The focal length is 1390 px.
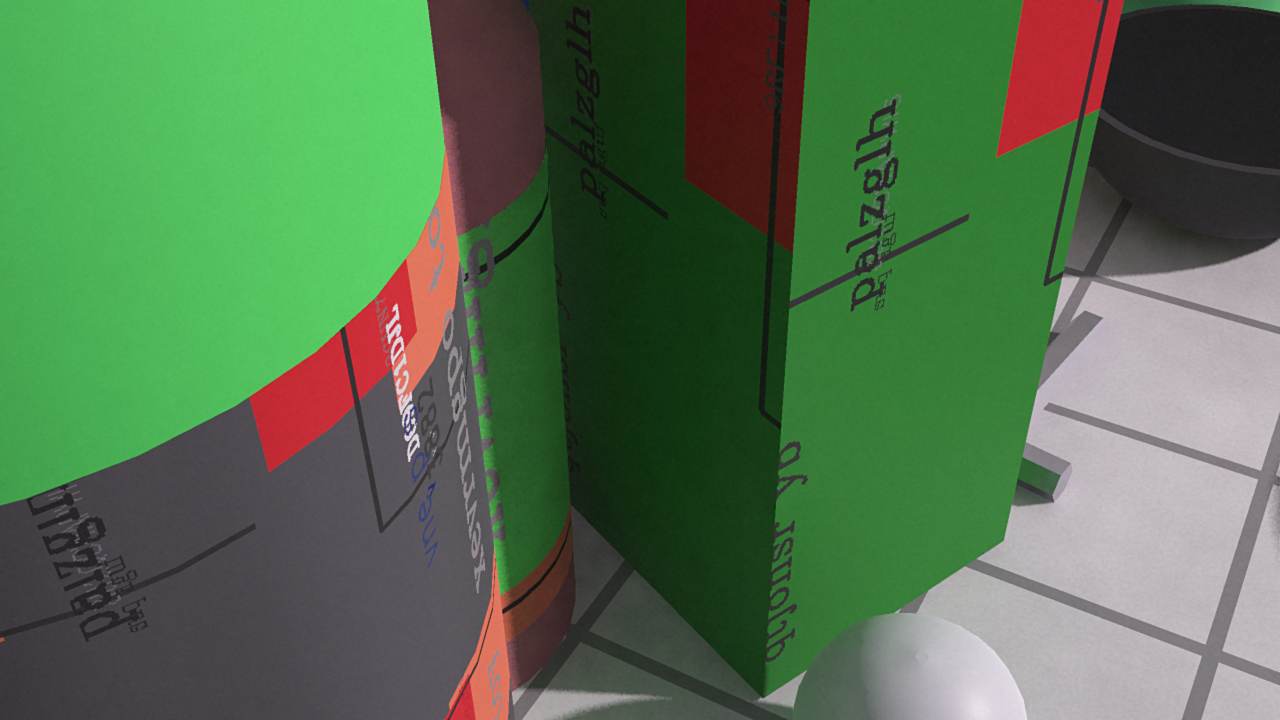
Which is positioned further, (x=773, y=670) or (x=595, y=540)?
(x=595, y=540)

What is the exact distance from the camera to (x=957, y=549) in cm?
28.5

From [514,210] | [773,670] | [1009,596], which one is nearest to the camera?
[514,210]

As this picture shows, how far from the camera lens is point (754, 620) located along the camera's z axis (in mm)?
256

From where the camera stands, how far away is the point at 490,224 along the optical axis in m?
0.205

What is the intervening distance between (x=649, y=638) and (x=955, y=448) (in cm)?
7.2

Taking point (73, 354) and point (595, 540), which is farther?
point (595, 540)

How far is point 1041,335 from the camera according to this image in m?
0.259

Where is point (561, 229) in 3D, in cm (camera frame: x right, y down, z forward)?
(-1.5, -2.4, 25.7)

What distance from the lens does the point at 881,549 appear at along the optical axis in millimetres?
264

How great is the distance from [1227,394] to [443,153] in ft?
0.861

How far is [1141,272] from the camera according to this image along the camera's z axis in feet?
1.219

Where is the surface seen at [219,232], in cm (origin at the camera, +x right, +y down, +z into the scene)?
(-2.8, -0.9, 9.3)

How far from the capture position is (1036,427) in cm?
32.5

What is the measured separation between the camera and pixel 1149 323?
0.355 metres

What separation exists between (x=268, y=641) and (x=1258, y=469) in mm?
262

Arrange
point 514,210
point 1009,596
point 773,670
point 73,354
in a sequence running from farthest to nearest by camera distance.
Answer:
point 1009,596
point 773,670
point 514,210
point 73,354

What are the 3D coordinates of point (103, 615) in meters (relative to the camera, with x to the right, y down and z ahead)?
(-0.040, 0.019, 0.103)

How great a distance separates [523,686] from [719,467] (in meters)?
0.064

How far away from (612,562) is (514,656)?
3.8cm

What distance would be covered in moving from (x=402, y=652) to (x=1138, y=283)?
0.939 ft

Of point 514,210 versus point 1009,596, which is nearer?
point 514,210

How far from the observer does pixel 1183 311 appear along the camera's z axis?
0.358 metres
